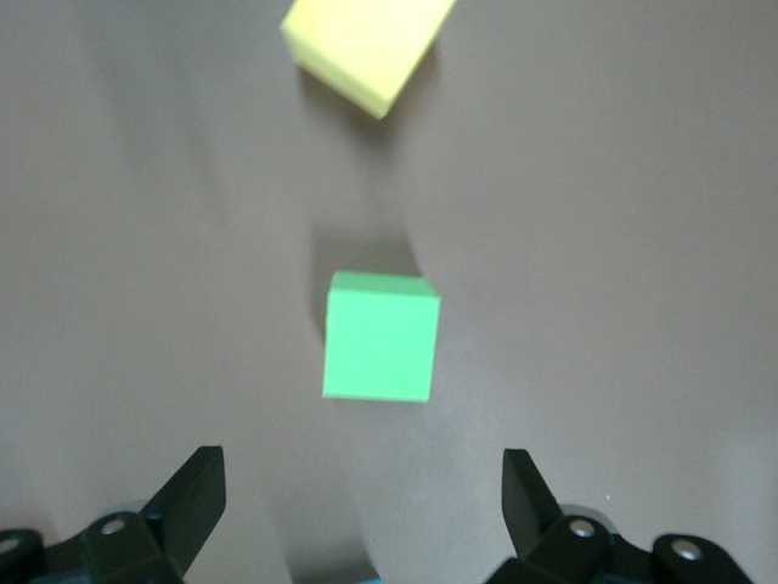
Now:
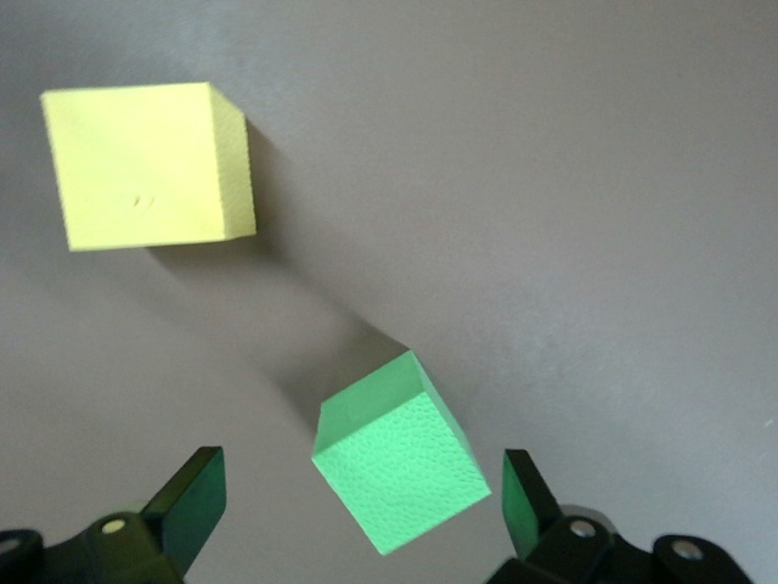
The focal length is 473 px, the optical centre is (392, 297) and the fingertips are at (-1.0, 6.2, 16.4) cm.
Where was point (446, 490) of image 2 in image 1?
[401, 378]
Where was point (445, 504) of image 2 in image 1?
[392, 387]
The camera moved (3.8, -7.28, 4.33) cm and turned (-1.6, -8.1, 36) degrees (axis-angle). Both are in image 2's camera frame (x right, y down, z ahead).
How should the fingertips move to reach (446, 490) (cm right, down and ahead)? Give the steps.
In image 1: (401, 378)
Lens distortion: small
Corrected for the turn = (401, 378) rotated by (1.6, 8.1, -36) degrees = (507, 325)
Shift in y = 325 - 490 = -165 px
Pixels from centre = 325 - 297 = 28 px
Depth = (focal length · move down - pixels from centre · move ahead) / shift = (473 · (-7.28) - 28 · 4.33) / (-165) = (-3443.44 - 121.24) / (-165) = -3564.68 / (-165) = 21.6 cm
Right of the camera = (x - centre x) · depth / focal length = (446 - 392) · 21.6 / 473 = 2.5 cm
Down from the camera = (y - centre y) · depth / focal length = (490 - 297) · 21.6 / 473 = 8.8 cm
From the fingertips = (right, down, depth) - fingertips = (2.5, 8.8, 21.6) - (-1.0, 6.2, 16.4) = (3.5, 2.6, 5.2) cm
Is that point where the fingertips would close? no
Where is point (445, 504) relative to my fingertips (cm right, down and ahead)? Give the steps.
In image 1: (392, 387)
Lens distortion: small
Corrected for the turn = (392, 387) rotated by (1.6, 8.1, -36) degrees = (505, 338)
Shift in y = 338 - 504 = -166 px
Pixels from centre = 338 - 297 = 41 px
Depth = (focal length · move down - pixels from centre · move ahead) / shift = (473 · (-7.28) - 41 · 4.33) / (-166) = (-3443.44 - 177.53) / (-166) = -3620.97 / (-166) = 21.8 cm
Right of the camera = (x - centre x) · depth / focal length = (445 - 392) · 21.8 / 473 = 2.4 cm
Down from the camera = (y - centre y) · depth / focal length = (504 - 297) · 21.8 / 473 = 9.5 cm
From the fingertips = (right, down, depth) - fingertips = (2.4, 9.5, 21.8) - (-1.0, 6.2, 16.4) = (3.4, 3.3, 5.4) cm
Is that point where the fingertips would close? no
